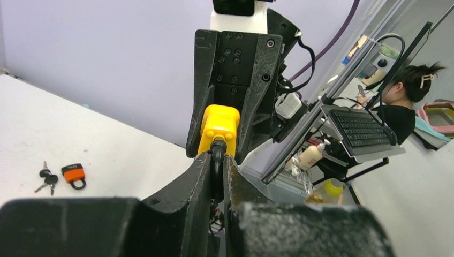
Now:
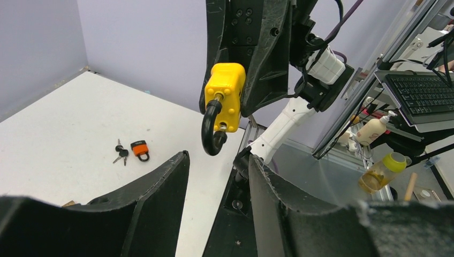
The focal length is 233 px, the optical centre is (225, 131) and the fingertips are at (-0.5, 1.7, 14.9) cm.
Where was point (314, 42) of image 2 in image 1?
[283, 83]
